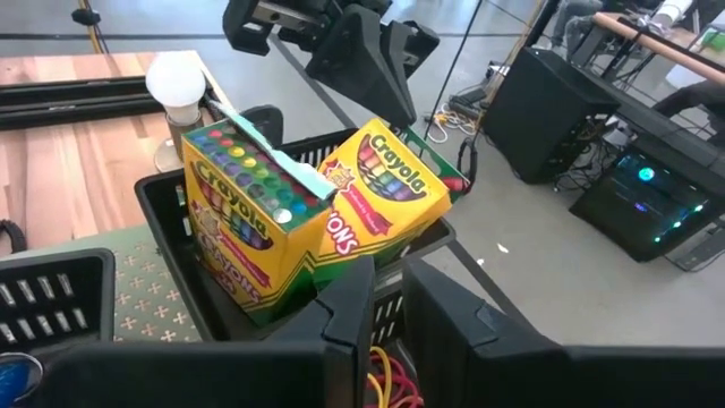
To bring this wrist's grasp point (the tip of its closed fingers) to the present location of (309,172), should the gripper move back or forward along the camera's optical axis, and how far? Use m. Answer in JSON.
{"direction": "forward", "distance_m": 0.044}

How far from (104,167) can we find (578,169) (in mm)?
2418

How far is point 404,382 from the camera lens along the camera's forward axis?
0.203 metres

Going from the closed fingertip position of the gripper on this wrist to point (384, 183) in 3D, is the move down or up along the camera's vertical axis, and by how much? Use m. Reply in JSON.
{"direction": "up", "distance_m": 0.032}

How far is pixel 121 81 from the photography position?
0.540 meters

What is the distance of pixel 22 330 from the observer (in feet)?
0.545

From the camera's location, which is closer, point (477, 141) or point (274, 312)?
point (274, 312)

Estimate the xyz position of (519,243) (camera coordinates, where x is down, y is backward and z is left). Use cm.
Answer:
(18.2, -180.3, -78.9)

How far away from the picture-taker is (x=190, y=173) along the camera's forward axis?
173 mm

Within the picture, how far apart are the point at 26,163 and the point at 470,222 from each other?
1.686 metres

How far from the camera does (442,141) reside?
2.248 m

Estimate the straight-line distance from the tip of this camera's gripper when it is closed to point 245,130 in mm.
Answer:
96

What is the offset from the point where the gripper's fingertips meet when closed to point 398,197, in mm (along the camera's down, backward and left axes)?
(-23, -104, -12)

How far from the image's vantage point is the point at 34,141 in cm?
45.4

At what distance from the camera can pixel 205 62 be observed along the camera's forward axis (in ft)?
7.073

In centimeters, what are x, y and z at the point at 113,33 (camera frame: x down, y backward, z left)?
(-100.6, -211.6, 143.0)

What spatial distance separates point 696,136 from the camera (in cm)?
182.3

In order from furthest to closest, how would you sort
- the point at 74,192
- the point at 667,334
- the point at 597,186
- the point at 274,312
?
the point at 597,186 → the point at 667,334 → the point at 74,192 → the point at 274,312

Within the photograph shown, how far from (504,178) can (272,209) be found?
7.254 ft

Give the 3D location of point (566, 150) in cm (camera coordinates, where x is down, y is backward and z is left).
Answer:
(-31.2, -203.5, -116.0)

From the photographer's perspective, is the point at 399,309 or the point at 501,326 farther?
the point at 399,309

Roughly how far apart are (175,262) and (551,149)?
2.154 metres

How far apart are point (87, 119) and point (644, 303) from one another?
2.193m

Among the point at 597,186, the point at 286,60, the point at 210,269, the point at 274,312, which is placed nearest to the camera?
the point at 274,312

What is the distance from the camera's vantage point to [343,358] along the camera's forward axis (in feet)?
0.162

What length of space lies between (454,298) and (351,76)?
20.7 cm

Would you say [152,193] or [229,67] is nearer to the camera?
[152,193]
